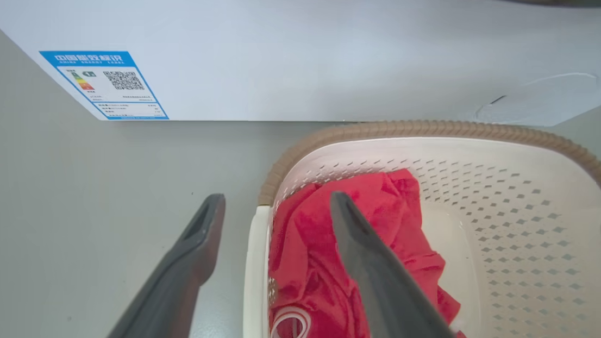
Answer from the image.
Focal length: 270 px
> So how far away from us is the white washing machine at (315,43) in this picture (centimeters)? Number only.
19.9
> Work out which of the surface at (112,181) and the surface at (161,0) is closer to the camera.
surface at (161,0)
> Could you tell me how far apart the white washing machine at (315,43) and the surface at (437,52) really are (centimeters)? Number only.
10.0
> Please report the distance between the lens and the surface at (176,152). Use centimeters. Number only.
30.8
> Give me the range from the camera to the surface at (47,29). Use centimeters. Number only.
16.7
